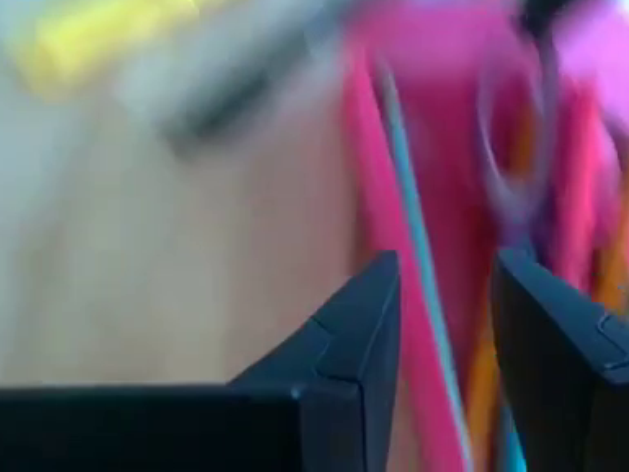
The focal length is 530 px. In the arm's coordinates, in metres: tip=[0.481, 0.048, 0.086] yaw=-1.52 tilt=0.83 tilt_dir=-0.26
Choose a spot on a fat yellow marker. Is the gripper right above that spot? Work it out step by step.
Fat yellow marker: pixel (138, 7)
Where the gripper would land: (343, 326)
Offset right in the image ~ -0.086 m
Offset up in the image ~ 0.109 m
Image right, in the arm's axes = (cos(yaw), sin(yaw)) = (cos(-1.52), sin(-1.52)) = (0.051, -0.999)
Image up, in the arm's axes = (-sin(yaw), cos(yaw)) = (0.999, 0.051)
Move = offset right * image right + offset up * image up = -0.086 * (0.051, -0.999) + 0.109 * (0.999, 0.051) = (0.105, 0.091) m
Target = tip + move = (0.481, 0.048) + (0.105, 0.091) = (0.586, 0.139) m
Distance to move = sqrt(0.105**2 + 0.091**2) = 0.139 m
Lined up (within 0.02 m)? 0.139 >= 0.02, so no
